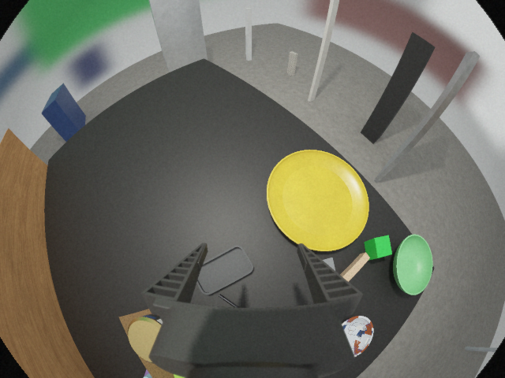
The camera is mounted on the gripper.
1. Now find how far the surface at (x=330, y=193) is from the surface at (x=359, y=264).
About 15 centimeters
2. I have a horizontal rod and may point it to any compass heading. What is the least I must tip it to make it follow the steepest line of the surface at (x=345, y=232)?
About 22 degrees
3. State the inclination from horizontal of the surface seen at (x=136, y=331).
About 0 degrees
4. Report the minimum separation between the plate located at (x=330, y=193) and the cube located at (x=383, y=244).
About 2 centimeters
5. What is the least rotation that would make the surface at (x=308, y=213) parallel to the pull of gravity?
About 90 degrees
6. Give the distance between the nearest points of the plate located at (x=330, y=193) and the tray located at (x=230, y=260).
About 7 centimeters
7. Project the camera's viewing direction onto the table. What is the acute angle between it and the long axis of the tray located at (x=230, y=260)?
About 59 degrees
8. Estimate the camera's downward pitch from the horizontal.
About 64 degrees
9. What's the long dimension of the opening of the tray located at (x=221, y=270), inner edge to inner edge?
About 9 centimeters
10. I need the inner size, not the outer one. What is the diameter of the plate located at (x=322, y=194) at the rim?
About 21 centimeters
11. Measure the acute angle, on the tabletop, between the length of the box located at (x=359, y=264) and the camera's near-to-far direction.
About 55 degrees
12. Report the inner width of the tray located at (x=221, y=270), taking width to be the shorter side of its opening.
About 5 centimeters
